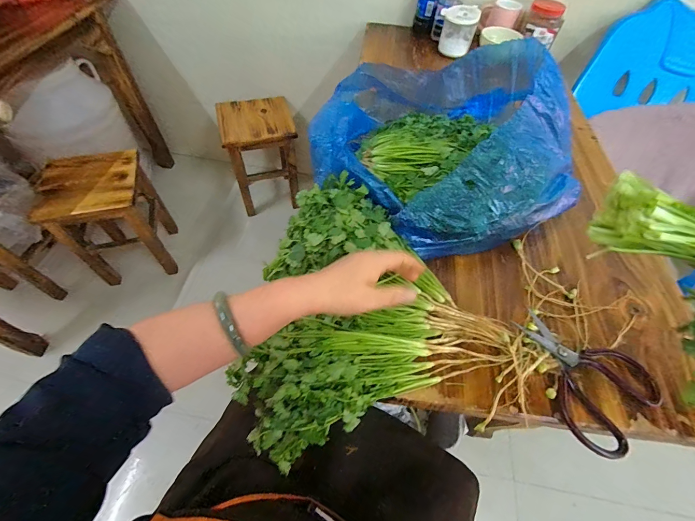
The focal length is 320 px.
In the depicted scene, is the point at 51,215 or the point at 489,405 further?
the point at 51,215

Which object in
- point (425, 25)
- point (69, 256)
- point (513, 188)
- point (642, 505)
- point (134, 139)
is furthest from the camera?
point (134, 139)

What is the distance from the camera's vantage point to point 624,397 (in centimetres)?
41.2

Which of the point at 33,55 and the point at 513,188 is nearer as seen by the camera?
the point at 513,188

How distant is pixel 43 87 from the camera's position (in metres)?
1.05

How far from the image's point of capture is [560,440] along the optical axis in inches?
38.39

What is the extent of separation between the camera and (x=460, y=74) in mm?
662

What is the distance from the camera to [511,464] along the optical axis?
104.5 cm

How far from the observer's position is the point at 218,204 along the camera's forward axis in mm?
1591

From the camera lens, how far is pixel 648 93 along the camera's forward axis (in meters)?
1.01

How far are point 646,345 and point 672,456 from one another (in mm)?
568

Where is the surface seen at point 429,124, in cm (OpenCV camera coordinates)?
(16.3, -27.2, 64.2)

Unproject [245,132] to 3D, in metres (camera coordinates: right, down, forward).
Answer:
(-0.385, -0.483, 1.206)

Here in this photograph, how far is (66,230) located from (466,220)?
1.18m

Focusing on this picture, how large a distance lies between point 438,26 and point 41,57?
1.27 meters

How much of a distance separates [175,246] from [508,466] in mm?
1603

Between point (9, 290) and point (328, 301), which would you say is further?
point (9, 290)

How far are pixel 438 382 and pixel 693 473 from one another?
2.574ft

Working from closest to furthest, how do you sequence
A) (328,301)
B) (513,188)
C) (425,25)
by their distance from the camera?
(328,301)
(513,188)
(425,25)

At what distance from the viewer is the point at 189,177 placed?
1.65m

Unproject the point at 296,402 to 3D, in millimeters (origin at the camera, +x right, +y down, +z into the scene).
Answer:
(-59, 163, 364)

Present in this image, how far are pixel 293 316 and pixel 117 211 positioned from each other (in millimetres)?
974

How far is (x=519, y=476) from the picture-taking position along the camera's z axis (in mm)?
1017
